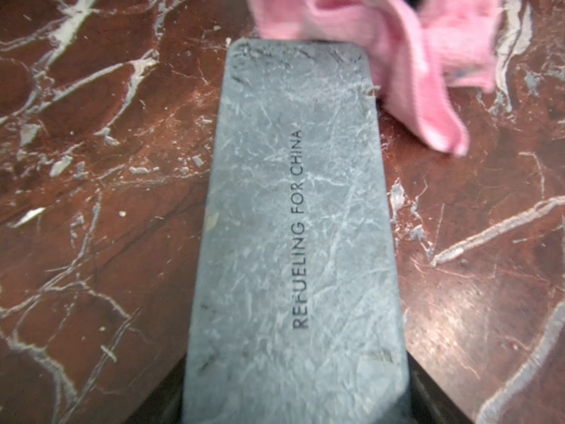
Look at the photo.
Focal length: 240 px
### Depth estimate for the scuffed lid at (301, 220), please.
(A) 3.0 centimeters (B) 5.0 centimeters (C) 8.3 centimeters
(C)

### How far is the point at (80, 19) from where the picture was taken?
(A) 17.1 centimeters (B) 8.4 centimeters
(A)

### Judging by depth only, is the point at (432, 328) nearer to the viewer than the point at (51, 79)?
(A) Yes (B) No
(A)

